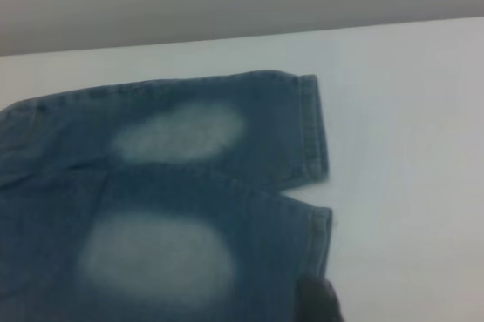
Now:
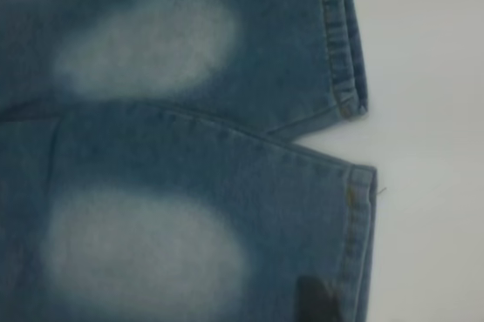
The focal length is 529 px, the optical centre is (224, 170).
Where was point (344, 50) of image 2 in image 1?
[314, 142]
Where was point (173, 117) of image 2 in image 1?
[193, 172]
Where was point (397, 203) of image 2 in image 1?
[345, 233]
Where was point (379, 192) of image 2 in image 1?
[334, 224]
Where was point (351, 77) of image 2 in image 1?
[318, 157]
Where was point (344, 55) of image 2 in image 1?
[314, 145]
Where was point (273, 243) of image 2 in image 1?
[255, 253]
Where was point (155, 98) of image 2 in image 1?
[181, 163]
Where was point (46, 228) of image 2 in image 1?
[87, 239]
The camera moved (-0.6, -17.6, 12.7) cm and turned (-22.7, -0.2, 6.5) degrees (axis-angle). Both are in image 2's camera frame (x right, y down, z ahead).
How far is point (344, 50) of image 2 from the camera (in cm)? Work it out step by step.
Match in image 1: (314, 142)
Lens distortion: small
Corrected for the turn = (314, 142) rotated by (22.7, 0.2, -6.5) degrees = (309, -97)
Shift in y = -97 - 50 = -147 px
Pixels from centre = -97 - 170 = -267 px
Depth = (focal length * move down - pixels from centre * move ahead) / shift = (529 * (-17.6) - (-267) * 12.7) / (-147) = (-9310.4 - (-3390.9)) / (-147) = -5919.5 / (-147) = 40.3 cm
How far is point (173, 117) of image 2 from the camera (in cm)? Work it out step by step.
Match in image 1: (193, 172)
Lens distortion: small
Corrected for the turn = (193, 172) rotated by (22.7, 0.2, -6.5) degrees = (180, -45)
Shift in y = -45 - 117 = -162 px
Pixels from centre = -45 - 170 = -215 px
Depth = (focal length * move down - pixels from centre * move ahead) / shift = (529 * (-17.6) - (-215) * 12.7) / (-162) = (-9310.4 - (-2730.5)) / (-162) = -6579.9 / (-162) = 40.6 cm
